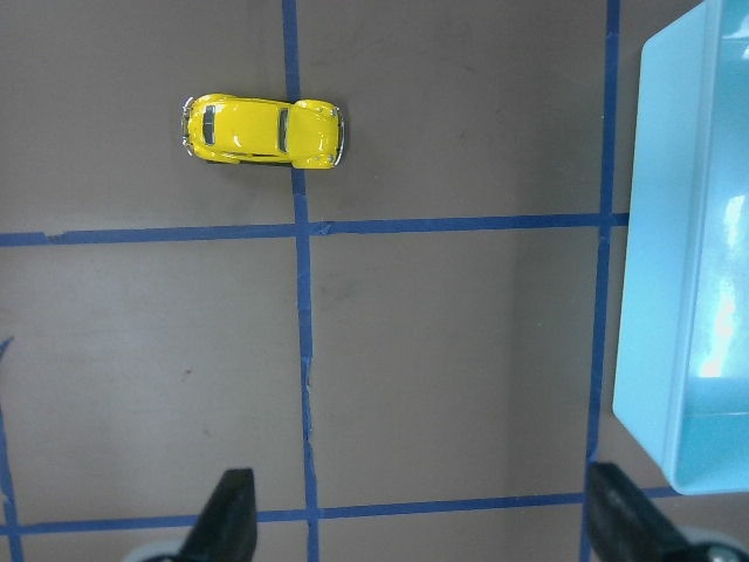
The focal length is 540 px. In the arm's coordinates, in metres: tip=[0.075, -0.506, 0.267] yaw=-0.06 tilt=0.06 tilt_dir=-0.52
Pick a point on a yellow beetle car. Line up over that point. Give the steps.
Yellow beetle car: at (229, 129)
Spot straight below the gripper: (375, 314)
Error right in the picture ≈ -0.099 m
Error up in the picture ≈ 0.138 m
Picture right, in the arm's axes = (cos(yaw), sin(yaw)) = (cos(-0.06), sin(-0.06)) = (0.998, -0.060)
Picture up, in the arm's axes = (-sin(yaw), cos(yaw)) = (0.060, 0.998)
Move = error right × picture right + error up × picture up = -0.099 × (0.998, -0.060) + 0.138 × (0.060, 0.998) = (-0.091, 0.144) m
Target = tip + move = (0.075, -0.506) + (-0.091, 0.144) = (-0.016, -0.362) m
Distance to move = √((-0.091)² + 0.144²) = 0.170 m
Lined up to begin with (within 0.02 m)? 0.170 ≥ 0.02, so no
